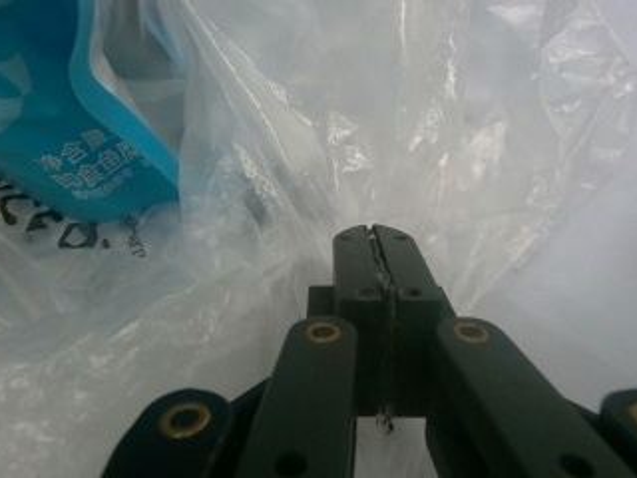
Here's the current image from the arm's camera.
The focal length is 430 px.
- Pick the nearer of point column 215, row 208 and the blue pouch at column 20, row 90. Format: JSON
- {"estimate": "blue pouch at column 20, row 90"}
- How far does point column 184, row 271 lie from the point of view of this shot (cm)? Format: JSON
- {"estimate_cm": 10.1}
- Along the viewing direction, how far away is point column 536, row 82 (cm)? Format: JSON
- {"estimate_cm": 13.4}
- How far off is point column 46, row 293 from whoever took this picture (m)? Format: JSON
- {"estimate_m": 0.123}
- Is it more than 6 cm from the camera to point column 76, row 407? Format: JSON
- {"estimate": true}
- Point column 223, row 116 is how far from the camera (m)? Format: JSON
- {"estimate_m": 0.132}
